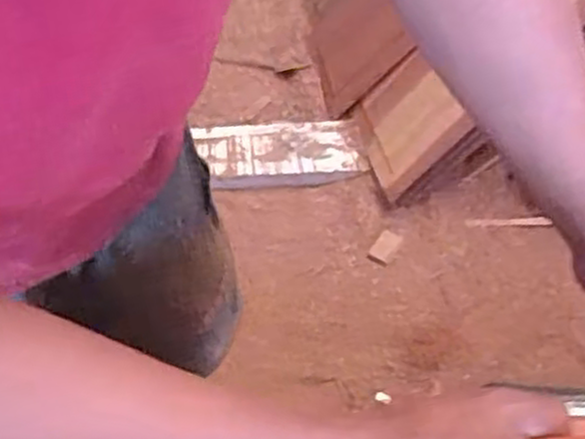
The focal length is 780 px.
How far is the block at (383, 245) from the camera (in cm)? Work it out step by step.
Edges: (394, 232), (376, 261)
Actual size ≈ 6.5 cm
Size in pixels = sqrt((394 - 376)^2 + (261 - 232)^2) = 34 px
Distance from the camera = focal length * actual size / size in pixels = 780 * 6.5 / 34 = 149.1 cm
